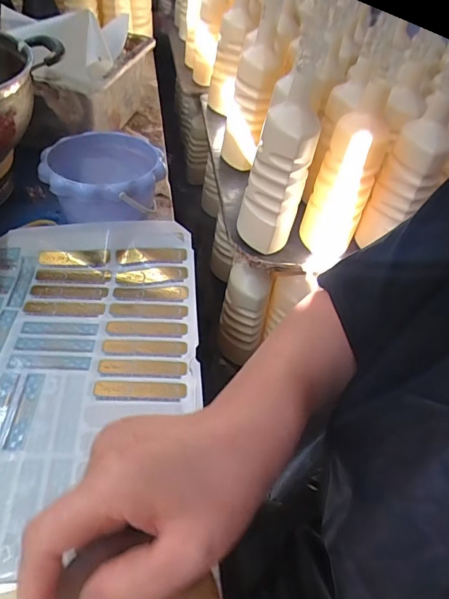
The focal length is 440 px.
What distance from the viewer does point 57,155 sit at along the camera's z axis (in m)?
0.602

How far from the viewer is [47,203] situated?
2.234ft

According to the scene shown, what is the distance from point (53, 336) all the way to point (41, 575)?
34.5 cm

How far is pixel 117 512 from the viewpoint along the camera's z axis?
194 mm

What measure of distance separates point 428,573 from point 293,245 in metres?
0.486

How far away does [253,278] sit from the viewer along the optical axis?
706mm

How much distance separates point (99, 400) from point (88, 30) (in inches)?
20.42

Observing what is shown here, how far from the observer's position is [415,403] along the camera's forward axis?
25.0 centimetres

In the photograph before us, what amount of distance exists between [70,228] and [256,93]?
36.5 cm

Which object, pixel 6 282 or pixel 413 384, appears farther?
pixel 6 282

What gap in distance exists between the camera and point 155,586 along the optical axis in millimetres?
190

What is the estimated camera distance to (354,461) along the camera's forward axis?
0.267 metres

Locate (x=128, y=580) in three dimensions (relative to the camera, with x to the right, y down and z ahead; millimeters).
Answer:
(-42, 122, 192)

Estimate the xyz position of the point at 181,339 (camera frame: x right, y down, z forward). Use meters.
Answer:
(-0.049, 0.047, 0.516)

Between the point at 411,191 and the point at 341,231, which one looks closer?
the point at 411,191

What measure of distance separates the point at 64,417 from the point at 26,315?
0.150 meters

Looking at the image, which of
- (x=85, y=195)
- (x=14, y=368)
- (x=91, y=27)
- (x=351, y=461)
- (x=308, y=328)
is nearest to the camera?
(x=351, y=461)

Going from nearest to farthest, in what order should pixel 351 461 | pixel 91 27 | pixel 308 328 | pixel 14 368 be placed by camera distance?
pixel 351 461 → pixel 308 328 → pixel 14 368 → pixel 91 27

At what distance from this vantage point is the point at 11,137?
1.817 feet

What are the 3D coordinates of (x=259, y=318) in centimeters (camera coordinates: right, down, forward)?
(5.8, 3.0, 72.9)

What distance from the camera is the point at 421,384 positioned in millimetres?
253

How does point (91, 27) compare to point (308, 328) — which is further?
point (91, 27)
